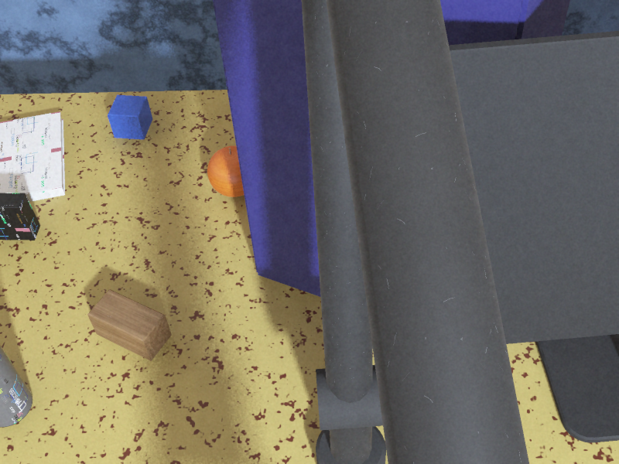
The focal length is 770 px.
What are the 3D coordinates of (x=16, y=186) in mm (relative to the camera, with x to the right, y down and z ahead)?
(-404, -63, 1057)

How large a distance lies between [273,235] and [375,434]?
0.251 metres

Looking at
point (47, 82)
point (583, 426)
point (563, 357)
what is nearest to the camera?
point (583, 426)

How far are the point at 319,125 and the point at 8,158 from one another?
0.743 metres

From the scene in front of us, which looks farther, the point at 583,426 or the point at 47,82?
the point at 47,82

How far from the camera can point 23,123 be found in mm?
1145

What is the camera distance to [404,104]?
0.809ft

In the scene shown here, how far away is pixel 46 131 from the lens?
1130 millimetres

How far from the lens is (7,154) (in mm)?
1102

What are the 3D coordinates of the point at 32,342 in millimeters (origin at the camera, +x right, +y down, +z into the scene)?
(-328, 131, 907)

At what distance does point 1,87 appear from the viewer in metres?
1.623

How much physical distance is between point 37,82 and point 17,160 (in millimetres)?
580

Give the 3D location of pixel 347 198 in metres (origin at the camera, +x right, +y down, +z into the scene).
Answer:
(0.026, -0.023, 0.525)

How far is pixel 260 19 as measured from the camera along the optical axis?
655 millimetres

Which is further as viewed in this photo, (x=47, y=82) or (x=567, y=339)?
(x=47, y=82)

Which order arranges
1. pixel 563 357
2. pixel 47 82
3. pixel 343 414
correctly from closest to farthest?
1. pixel 343 414
2. pixel 563 357
3. pixel 47 82

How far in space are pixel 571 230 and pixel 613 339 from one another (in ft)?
0.876

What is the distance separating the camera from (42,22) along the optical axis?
1496 mm

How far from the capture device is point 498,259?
67.7 centimetres

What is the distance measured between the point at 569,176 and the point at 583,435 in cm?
32.3

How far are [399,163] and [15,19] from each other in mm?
1445

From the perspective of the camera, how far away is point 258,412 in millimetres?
833

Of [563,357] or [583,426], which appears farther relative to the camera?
[563,357]
